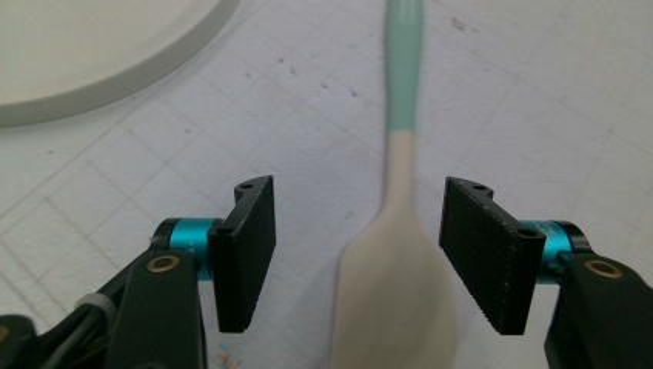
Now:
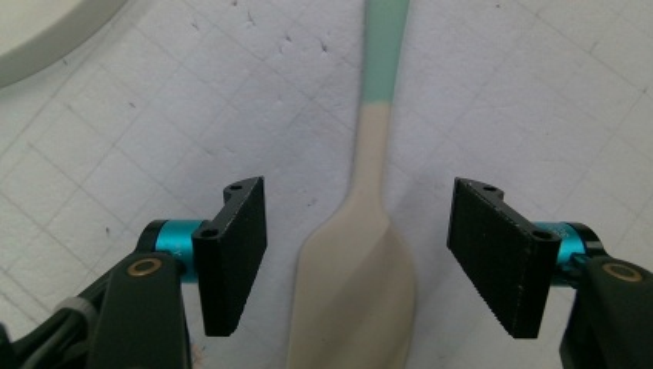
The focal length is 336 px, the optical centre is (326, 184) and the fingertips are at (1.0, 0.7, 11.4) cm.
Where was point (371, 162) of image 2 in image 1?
[400, 180]
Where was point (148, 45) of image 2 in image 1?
[207, 87]
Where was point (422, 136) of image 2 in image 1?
[441, 161]
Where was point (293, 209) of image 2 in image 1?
[332, 221]
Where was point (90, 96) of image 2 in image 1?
[150, 123]
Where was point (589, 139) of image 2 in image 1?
[577, 165]
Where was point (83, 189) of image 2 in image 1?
[132, 201]
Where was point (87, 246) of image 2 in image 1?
[127, 255]
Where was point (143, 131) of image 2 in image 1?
[196, 152]
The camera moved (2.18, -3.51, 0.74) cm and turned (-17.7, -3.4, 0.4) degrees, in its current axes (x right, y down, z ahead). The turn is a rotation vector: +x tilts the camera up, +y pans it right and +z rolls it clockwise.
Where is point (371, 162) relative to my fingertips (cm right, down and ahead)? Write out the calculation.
In image 1: (400, 180)
Lens distortion: small
Corrected for the turn = (400, 180) rotated by (17.7, 3.4, -0.4) degrees = (426, 71)
Disparity in y = 71 - 162 = -91 px
Pixels from centre = 71 - 184 = -113 px
Depth = (focal length * move down - pixels from centre * move ahead) / disparity = (336 * (-3.51) - (-113) * 0.74) / (-91) = (-1179.36 - (-83.62)) / (-91) = -1095.74 / (-91) = 12.0 cm
Right of the camera = (x - centre x) * depth / focal length = (371 - 326) * 12.0 / 336 = 1.6 cm
Down from the camera = (y - centre y) * depth / focal length = (162 - 184) * 12.0 / 336 = -0.8 cm
Offset = (right, down, depth) - fingertips = (1.6, -0.8, 12.0) - (1.0, 0.7, 11.4) = (0.6, -1.5, 0.6) cm
If I closed now, would that point be between the fingertips? maybe
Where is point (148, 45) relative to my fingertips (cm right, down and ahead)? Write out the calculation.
In image 1: (207, 87)
Lens distortion: small
Corrected for the turn = (207, 87) rotated by (17.7, 3.4, -0.4) degrees = (212, -36)
Disparity in y = -36 - 45 = -81 px
Pixels from centre = -36 - 184 = -220 px
Depth = (focal length * move down - pixels from centre * move ahead) / disparity = (336 * (-3.51) - (-220) * 0.74) / (-81) = (-1179.36 - (-162.8)) / (-81) = -1016.56 / (-81) = 12.6 cm
Right of the camera ~ -6.8 cm
Down from the camera ~ -5.3 cm
Offset = (right, down, depth) - fingertips = (-6.8, -5.3, 12.6) - (1.0, 0.7, 11.4) = (-7.8, -6.0, 1.2) cm
If I closed now, would that point be between the fingertips? no
